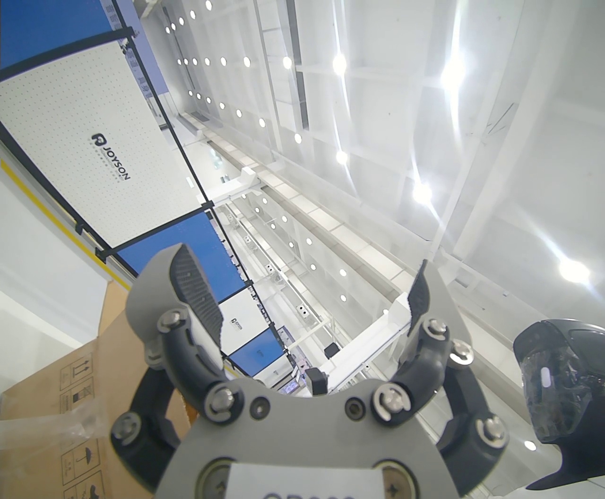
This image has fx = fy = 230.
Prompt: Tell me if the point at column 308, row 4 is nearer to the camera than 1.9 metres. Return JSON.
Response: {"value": false}

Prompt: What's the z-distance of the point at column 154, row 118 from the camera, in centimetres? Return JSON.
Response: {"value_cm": 180.2}

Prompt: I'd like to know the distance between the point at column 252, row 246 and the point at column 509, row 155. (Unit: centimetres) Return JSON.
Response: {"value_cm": 802.0}

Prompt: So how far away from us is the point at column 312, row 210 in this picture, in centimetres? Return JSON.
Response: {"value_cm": 796.4}

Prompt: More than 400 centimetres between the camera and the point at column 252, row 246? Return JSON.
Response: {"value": true}

